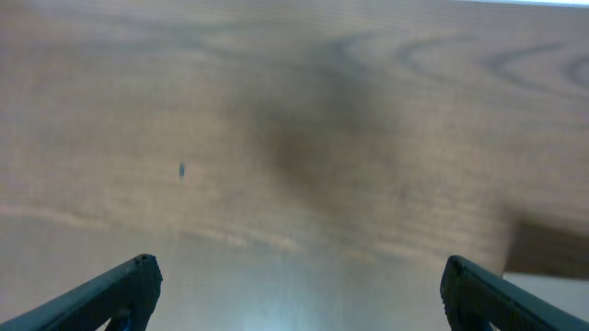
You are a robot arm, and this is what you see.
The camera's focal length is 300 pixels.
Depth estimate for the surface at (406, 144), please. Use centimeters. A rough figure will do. 34
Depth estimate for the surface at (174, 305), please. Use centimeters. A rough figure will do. 30
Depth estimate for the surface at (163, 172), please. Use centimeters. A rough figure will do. 34
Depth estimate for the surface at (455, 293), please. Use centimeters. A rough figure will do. 8
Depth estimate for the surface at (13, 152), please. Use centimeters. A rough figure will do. 36
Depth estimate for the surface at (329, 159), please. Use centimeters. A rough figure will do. 34
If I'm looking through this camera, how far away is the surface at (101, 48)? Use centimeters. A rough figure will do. 40
